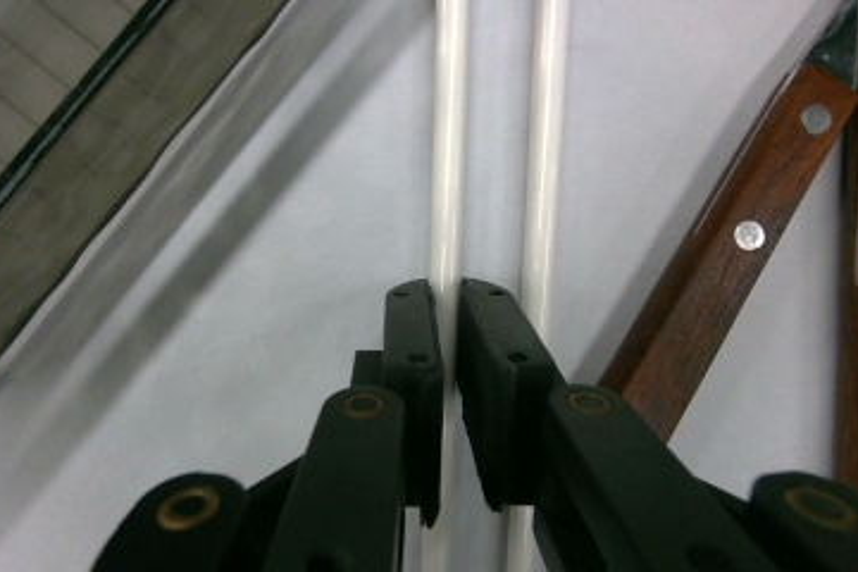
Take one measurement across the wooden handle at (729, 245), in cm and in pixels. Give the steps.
Real size ≈ 1.5 cm
Edges: (694, 225), (764, 266)
Size in the image = √((764 - 694)² + (266 - 225)²) = 81 px
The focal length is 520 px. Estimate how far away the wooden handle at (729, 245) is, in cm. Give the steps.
Distance = focal length · real size / size in the image = 520 · 1.5 / 81 = 9.6 cm
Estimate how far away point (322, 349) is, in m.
0.11
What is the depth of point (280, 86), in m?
0.11
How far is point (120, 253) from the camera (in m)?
0.11
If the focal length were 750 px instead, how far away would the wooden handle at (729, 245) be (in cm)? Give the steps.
Distance = focal length · real size / size in the image = 750 · 1.5 / 81 = 13.9 cm
